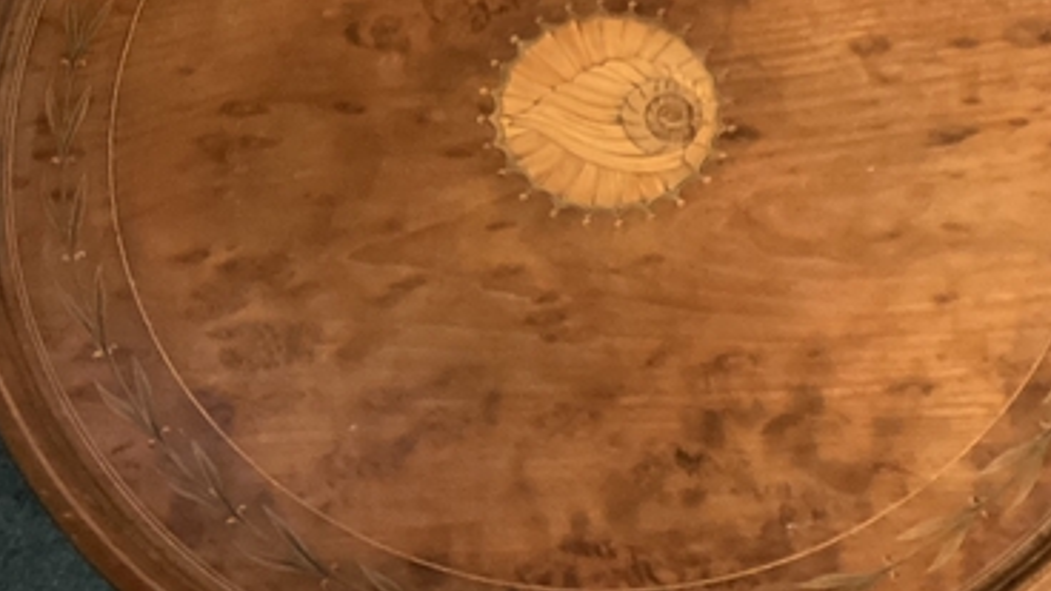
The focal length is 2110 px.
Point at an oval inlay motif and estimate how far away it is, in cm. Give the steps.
Location: (606, 112)
Opposite edges: (492, 112), (718, 115)
Apparent size = sqrt((718 - 492)^2 + (115 - 112)^2) = 226 px
Actual size: about 10.3 cm
Depth = focal length * actual size / apparent size = 2110 * 10.3 / 226 = 96.2 cm
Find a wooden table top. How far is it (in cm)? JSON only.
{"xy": [604, 175], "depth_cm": 95.9}
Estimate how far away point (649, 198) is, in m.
0.953
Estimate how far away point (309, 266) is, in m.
0.942
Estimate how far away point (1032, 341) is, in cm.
92.7
